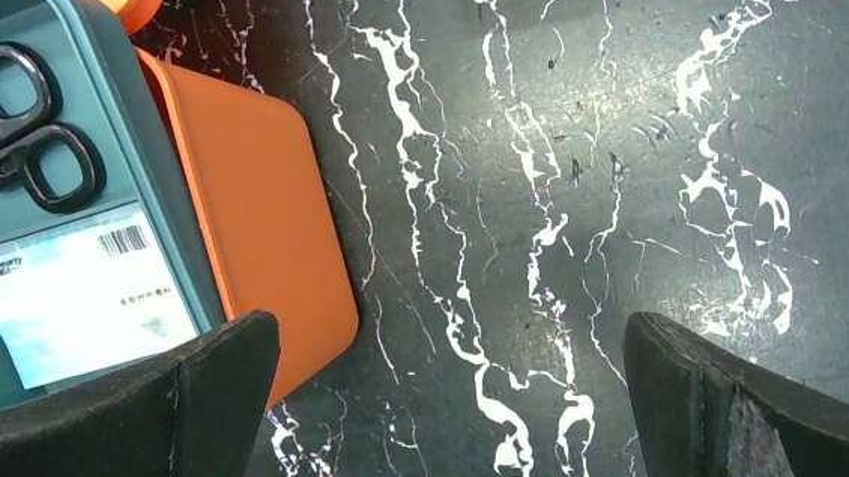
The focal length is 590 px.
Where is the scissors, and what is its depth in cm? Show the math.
Pixel: (32, 133)
Edge pixels: (52, 75), (52, 212)
Size in pixels = 212 - 75 = 137 px
Actual size ~ 5.0 cm
Distance = focal length * actual size / size in pixels = 590 * 5.0 / 137 = 21.5 cm
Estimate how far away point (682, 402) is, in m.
0.109
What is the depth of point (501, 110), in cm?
31.6
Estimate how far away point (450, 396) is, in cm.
34.2
